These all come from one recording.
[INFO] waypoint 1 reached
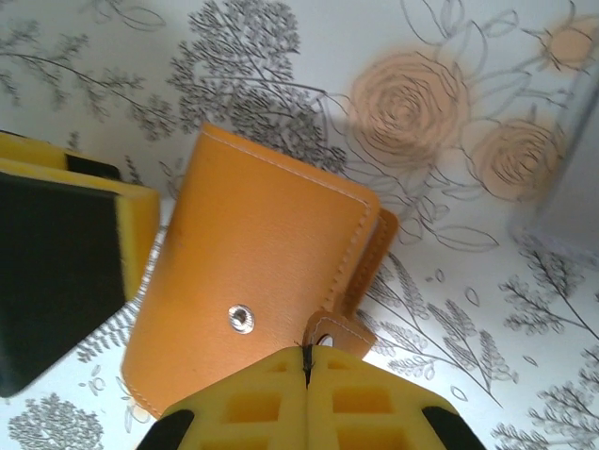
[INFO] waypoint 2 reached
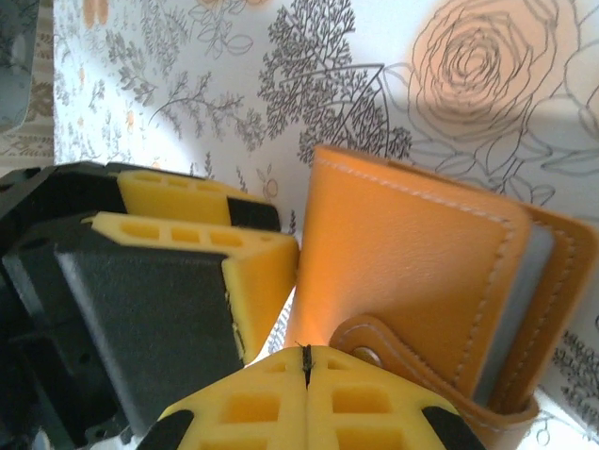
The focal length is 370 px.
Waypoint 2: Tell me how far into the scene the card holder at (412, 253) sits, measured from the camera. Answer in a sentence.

From where the picture was taken, the card holder at (412, 253) is about 0.079 m away.

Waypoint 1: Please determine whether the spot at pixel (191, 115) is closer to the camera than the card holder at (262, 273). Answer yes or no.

No.

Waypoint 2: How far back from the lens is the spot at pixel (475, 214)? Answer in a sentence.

The camera sees the spot at pixel (475, 214) at a depth of 0.068 m.

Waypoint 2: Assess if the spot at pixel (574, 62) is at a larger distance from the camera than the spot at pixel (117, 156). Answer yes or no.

No.

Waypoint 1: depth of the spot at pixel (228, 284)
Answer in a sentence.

The z-distance from the camera to the spot at pixel (228, 284) is 0.119 m.

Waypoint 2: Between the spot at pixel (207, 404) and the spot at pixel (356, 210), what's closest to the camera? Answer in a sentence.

Measured from the camera, the closer of the spot at pixel (207, 404) and the spot at pixel (356, 210) is the spot at pixel (207, 404).

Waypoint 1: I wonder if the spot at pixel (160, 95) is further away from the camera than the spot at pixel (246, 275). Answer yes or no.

Yes.

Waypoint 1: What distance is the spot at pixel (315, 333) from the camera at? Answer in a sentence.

The depth at the spot at pixel (315, 333) is 0.108 m.

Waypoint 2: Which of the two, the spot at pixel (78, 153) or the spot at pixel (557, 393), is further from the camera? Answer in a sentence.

Checking the spot at pixel (78, 153) against the spot at pixel (557, 393), the farther from the camera turns out to be the spot at pixel (78, 153).

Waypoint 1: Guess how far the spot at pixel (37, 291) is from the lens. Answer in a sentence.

The spot at pixel (37, 291) lies at roughly 0.090 m from the camera.

